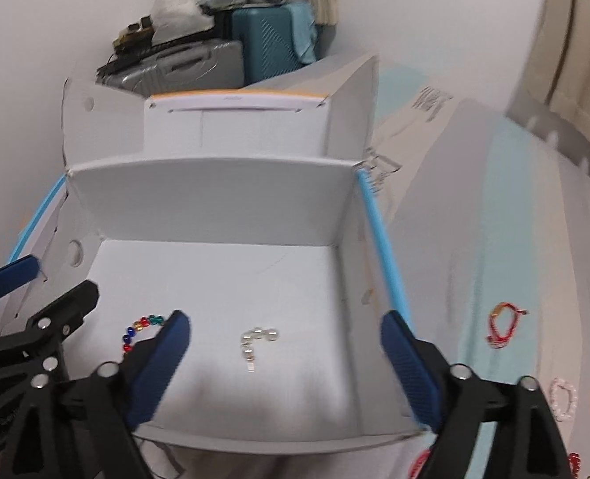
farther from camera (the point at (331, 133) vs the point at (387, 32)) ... the point at (387, 32)
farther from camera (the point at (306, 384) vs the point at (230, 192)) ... the point at (230, 192)
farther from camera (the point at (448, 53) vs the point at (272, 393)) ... the point at (448, 53)
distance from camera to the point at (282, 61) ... 87.7 cm
